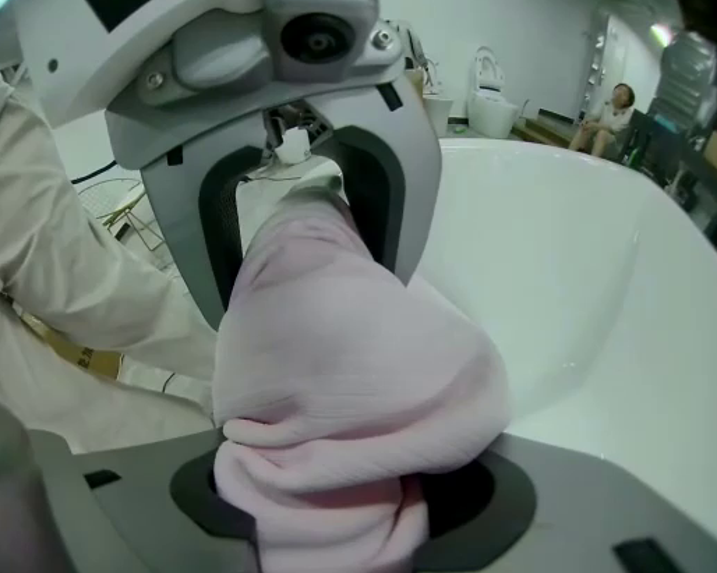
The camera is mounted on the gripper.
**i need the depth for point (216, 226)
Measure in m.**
0.103 m.

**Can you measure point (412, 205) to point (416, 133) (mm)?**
42 mm.

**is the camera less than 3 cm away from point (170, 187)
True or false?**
False.

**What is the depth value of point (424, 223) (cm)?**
12.6 cm.

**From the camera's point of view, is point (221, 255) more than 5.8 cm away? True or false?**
True.

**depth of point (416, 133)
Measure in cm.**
10.6 cm.

